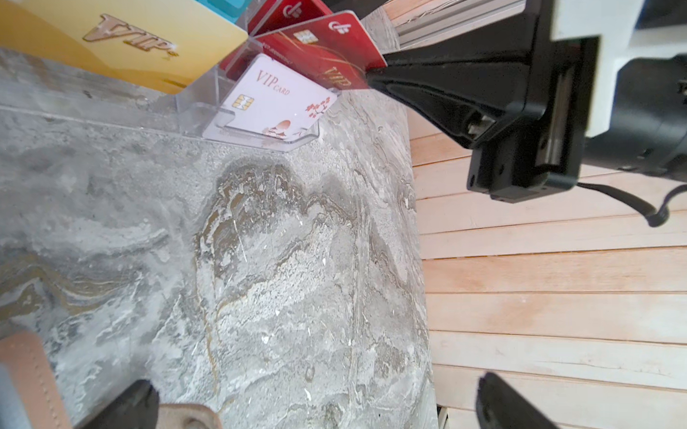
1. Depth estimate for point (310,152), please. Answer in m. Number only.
0.287
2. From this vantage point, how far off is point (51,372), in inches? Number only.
4.1
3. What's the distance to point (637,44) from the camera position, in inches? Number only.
4.2
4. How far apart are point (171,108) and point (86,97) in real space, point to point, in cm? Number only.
4.1
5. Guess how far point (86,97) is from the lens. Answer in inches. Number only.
4.9
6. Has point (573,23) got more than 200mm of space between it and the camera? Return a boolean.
False
